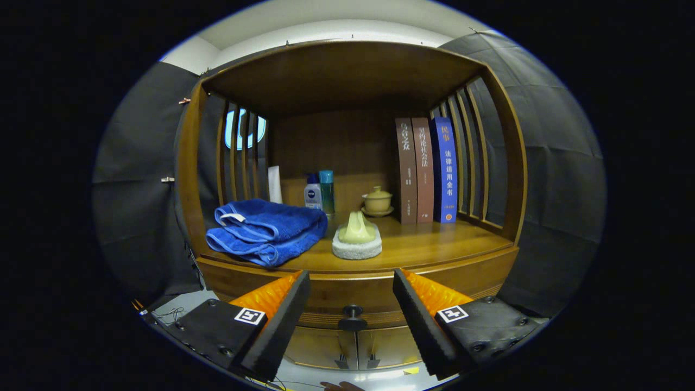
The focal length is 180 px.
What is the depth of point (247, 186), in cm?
39.2
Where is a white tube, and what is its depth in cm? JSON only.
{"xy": [275, 184], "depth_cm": 44.8}
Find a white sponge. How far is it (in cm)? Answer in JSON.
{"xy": [356, 236], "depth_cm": 23.7}
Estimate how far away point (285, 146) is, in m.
0.514
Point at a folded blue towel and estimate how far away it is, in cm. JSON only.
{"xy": [265, 231], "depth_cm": 23.5}
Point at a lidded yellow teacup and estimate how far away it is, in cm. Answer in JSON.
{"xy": [377, 201], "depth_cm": 43.0}
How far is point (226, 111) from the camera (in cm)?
26.6
